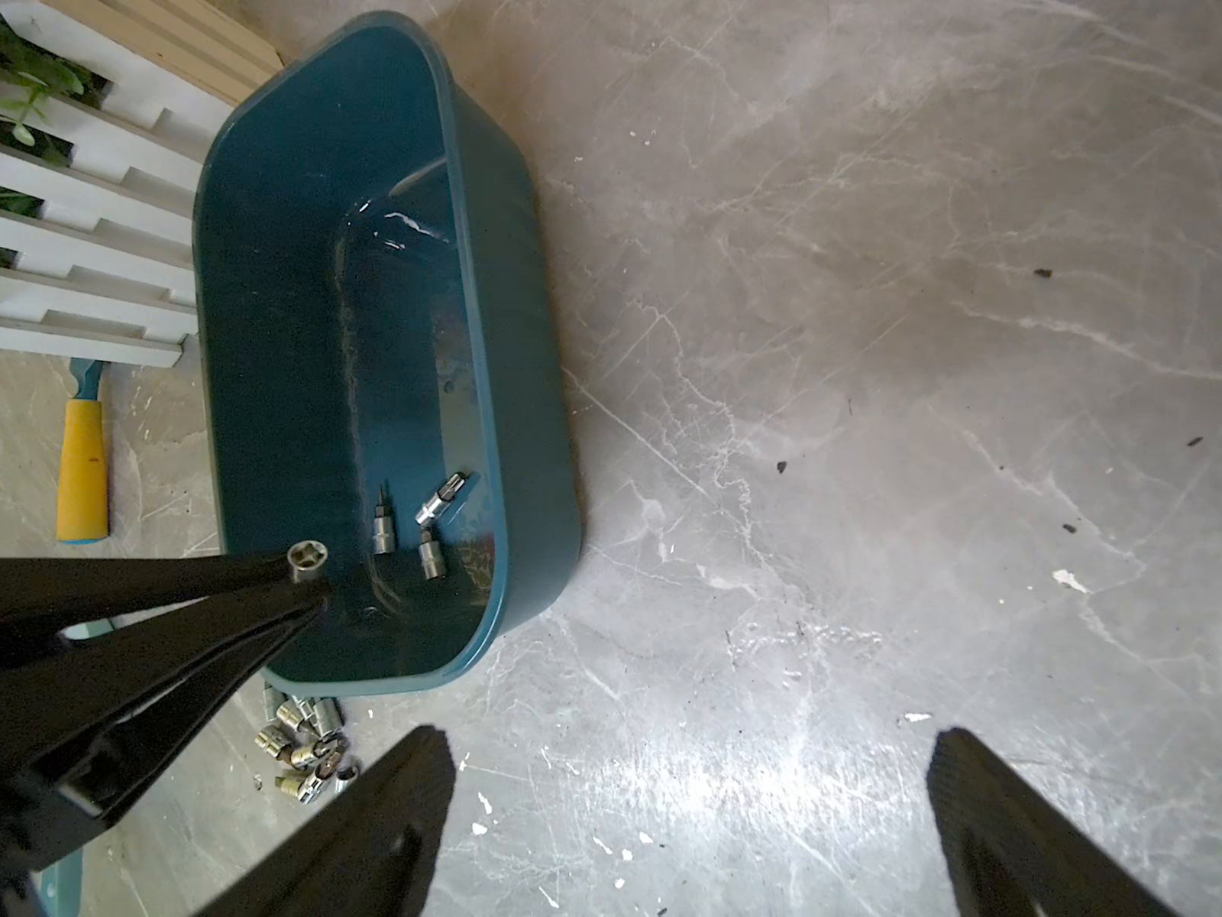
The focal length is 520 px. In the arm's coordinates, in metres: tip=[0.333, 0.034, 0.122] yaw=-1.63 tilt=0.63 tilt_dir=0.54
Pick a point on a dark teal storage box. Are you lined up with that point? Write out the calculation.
Dark teal storage box: pixel (377, 322)
Going straight down, the gripper lands at: (795, 609)
Offset right in the picture ≈ -0.230 m
Offset up in the picture ≈ 0.130 m
Picture right, in the arm's axes = (cos(yaw), sin(yaw)) = (cos(-1.63), sin(-1.63)) = (-0.059, -0.998)
Picture up, in the arm's axes = (-sin(yaw), cos(yaw)) = (0.998, -0.059)
Move = offset right × picture right + offset up × picture up = -0.230 × (-0.059, -0.998) + 0.130 × (0.998, -0.059) = (0.143, 0.222) m
Target = tip + move = (0.333, 0.034) + (0.143, 0.222) = (0.476, 0.256) m
Distance to move = √(0.143² + 0.222²) = 0.264 m
Lined up (within 0.02 m)? 0.264 ≥ 0.02, so no
